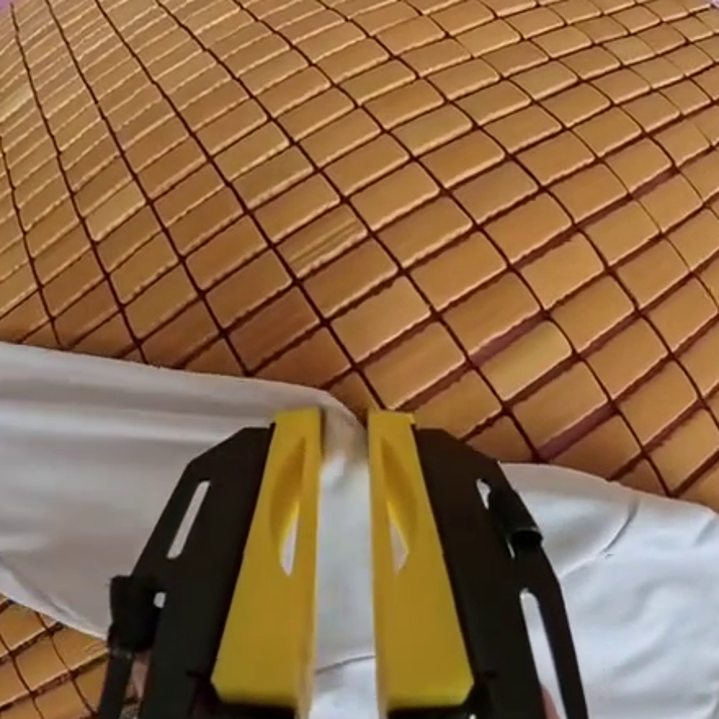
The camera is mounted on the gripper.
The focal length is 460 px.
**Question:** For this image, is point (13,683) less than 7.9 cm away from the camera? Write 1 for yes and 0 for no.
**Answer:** 0

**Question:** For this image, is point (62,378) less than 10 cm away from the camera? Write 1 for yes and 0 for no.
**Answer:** 0

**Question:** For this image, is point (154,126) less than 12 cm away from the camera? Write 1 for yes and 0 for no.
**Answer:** 0

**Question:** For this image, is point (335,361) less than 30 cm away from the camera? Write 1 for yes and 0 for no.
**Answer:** 1

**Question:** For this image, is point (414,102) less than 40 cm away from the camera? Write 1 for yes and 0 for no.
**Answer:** 1

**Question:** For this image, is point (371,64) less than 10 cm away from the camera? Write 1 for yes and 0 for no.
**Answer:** 0

